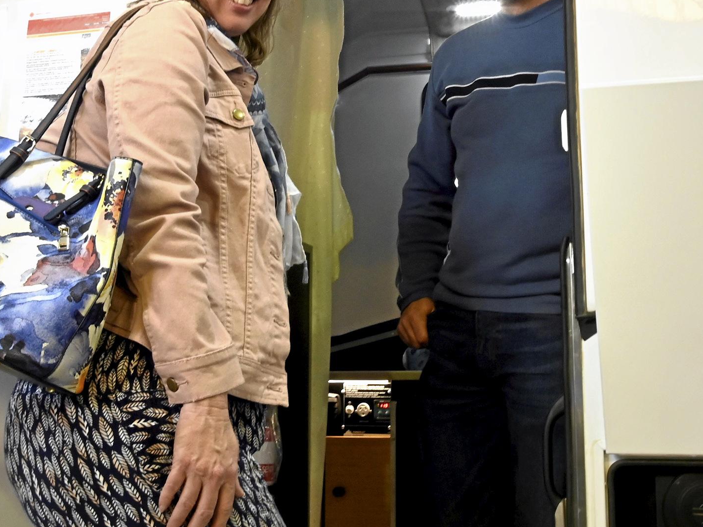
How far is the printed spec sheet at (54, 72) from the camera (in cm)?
232.2
